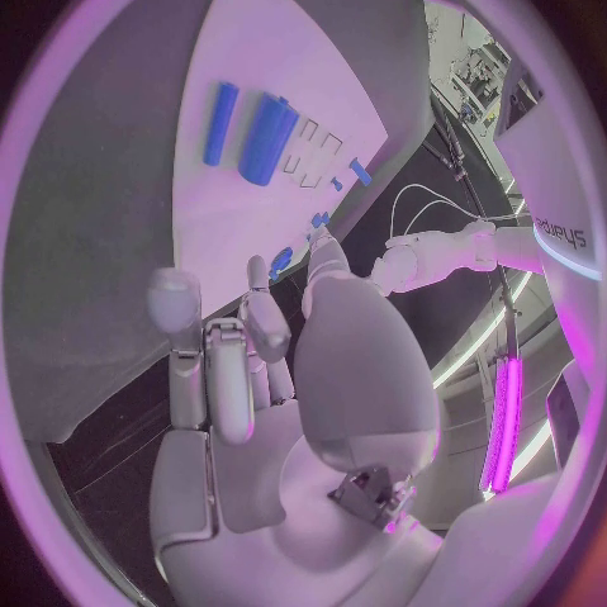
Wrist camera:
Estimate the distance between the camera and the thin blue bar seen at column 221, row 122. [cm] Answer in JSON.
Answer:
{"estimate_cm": 8.0}
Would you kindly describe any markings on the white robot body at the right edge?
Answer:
The white robot body has dark lettering on it, which appears upside down in this view.
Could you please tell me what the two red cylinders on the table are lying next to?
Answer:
The two cylinders on the table are actually blue rather than red, and they lie next to some rectangular outlines marked on the surface.
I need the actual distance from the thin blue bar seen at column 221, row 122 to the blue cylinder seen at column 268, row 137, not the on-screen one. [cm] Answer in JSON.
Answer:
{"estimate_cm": 3.9}
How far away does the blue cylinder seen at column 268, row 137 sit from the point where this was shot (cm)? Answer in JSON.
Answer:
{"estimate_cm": 10.7}
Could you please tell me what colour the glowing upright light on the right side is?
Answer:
The glowing upright light is bright pinkish purple.
